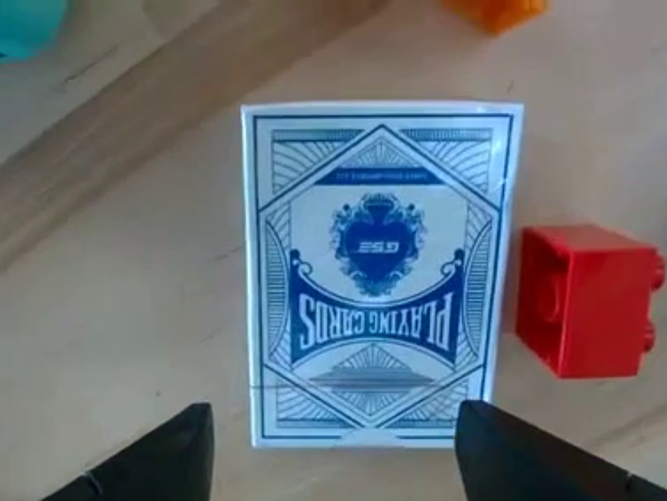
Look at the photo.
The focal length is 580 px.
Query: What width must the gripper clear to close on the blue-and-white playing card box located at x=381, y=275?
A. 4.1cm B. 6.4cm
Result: B.
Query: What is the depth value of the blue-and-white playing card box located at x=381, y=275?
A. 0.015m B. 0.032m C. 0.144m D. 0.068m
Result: C.
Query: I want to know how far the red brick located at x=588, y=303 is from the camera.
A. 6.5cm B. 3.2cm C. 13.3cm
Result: C.
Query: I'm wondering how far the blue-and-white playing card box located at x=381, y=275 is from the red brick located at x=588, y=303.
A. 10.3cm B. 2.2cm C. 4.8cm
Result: C.
